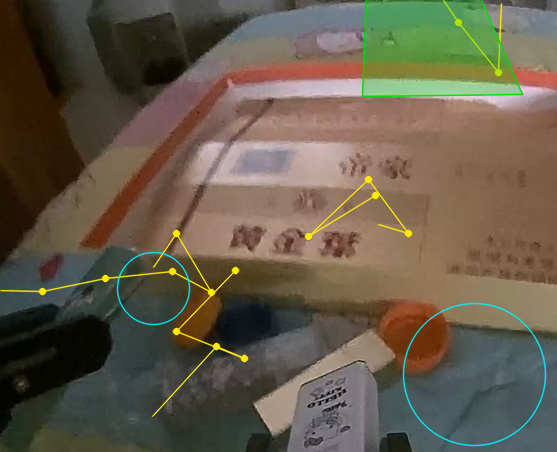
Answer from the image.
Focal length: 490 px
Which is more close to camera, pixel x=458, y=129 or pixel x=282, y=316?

Pixel x=282, y=316.

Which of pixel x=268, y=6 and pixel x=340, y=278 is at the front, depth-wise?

Pixel x=340, y=278.

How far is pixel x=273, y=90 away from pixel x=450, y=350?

28.9 centimetres.

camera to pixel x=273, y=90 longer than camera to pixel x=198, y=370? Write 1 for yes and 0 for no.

1

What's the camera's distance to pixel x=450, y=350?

20.0 centimetres.

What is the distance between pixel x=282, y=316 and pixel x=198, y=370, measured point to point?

5.0 centimetres.

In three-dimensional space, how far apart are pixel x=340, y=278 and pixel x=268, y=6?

199.1 centimetres.

